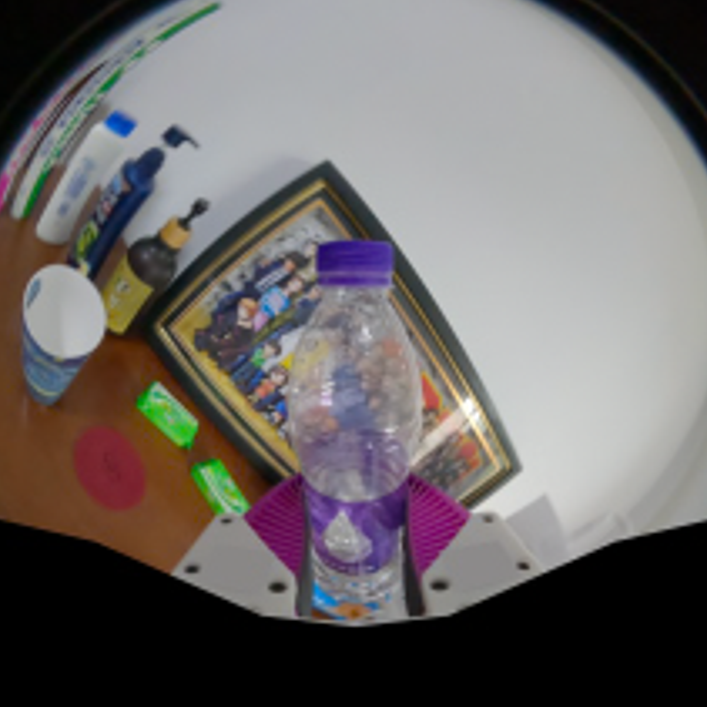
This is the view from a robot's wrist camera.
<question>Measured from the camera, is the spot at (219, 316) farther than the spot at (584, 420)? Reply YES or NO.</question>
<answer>NO</answer>
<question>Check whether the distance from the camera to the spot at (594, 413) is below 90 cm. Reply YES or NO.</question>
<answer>YES</answer>
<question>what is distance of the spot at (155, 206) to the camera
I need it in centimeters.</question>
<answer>36.1 cm</answer>
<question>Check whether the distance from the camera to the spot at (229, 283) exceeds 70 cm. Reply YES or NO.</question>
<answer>NO</answer>
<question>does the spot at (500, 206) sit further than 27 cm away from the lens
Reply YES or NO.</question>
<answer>YES</answer>
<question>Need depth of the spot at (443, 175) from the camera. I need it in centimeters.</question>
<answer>37.3 cm</answer>
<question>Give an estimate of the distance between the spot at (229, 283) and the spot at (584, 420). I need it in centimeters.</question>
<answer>77.1 cm</answer>
